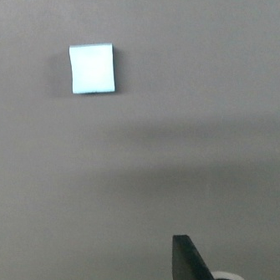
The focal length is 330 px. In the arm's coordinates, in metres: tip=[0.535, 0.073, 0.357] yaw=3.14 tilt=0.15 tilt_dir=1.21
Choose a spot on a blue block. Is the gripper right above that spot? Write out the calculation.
Blue block: at (92, 68)
Where the gripper would land: (104, 122)
Gap right in the picture ~ -0.013 m
Gap up in the picture ~ 0.086 m
Picture right, in the arm's axes = (cos(yaw), sin(yaw)) = (cos(3.14), sin(3.14)) = (-1.000, 0.002)
Picture up, in the arm's axes = (-sin(yaw), cos(yaw)) = (-0.002, -1.000)
Move = gap right * picture right + gap up * picture up = -0.013 * (-1.000, 0.002) + 0.086 * (-0.002, -1.000) = (0.013, -0.086) m
Goal = tip + move = (0.535, 0.073) + (0.013, -0.086) = (0.548, -0.013) m
Distance to move = sqrt(0.013**2 + (-0.086)**2) = 0.087 m
Lined up (within 0.02 m)? 0.087 >= 0.02, so no
